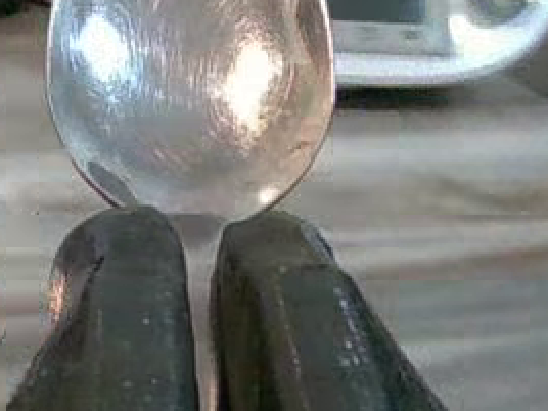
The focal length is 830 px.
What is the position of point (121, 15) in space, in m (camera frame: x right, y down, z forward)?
(-0.024, -0.030, 0.128)

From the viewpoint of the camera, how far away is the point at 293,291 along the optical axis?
7.6 centimetres

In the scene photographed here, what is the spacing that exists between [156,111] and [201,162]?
1.1 cm

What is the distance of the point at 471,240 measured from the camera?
0.35 m

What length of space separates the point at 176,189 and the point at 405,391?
0.197ft

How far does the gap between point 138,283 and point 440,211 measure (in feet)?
0.98

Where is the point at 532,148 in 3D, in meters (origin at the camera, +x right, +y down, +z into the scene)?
(0.130, -0.029, 0.453)

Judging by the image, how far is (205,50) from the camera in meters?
0.13

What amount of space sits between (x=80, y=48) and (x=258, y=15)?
28 mm

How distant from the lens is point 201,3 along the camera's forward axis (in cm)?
12.8

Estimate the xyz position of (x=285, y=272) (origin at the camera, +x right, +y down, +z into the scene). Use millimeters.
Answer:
(1, 6, 80)

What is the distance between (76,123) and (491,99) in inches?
16.87

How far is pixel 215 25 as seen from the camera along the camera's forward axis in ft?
0.42

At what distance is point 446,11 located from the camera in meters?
0.49

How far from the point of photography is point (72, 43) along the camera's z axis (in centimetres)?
13.0

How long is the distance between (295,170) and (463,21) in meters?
0.39

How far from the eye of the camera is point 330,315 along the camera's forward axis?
0.07 metres

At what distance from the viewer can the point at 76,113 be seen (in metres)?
0.13
